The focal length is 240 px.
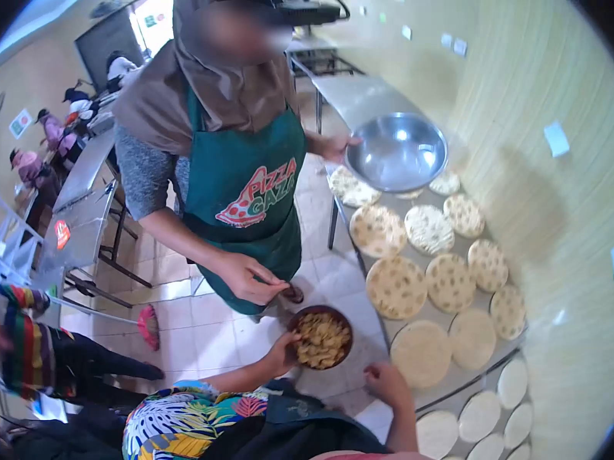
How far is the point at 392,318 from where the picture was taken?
0.618 m

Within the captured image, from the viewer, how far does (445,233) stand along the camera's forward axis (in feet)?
2.452

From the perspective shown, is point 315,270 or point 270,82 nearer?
point 270,82

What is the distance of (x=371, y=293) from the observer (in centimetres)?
65.9

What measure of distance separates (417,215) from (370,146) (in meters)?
0.368

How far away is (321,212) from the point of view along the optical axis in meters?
1.747

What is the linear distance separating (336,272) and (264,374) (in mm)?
1121

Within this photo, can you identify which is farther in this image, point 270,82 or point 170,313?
point 170,313

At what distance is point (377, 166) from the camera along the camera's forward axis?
23.46 inches

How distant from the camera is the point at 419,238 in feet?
2.447

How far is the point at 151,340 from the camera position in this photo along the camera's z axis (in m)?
1.211

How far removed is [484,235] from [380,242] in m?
0.468

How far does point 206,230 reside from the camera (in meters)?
0.501

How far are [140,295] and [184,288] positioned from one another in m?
0.412

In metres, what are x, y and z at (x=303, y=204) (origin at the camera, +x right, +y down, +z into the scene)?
(-0.024, -0.190, 1.787)

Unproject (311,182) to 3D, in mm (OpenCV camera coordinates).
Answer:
(40, -382, 1893)

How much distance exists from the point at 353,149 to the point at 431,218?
42.7 centimetres

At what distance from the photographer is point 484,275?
659mm

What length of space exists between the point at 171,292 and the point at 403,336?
58.79 inches

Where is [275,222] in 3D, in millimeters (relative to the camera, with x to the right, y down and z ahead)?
(-81, -21, 609)
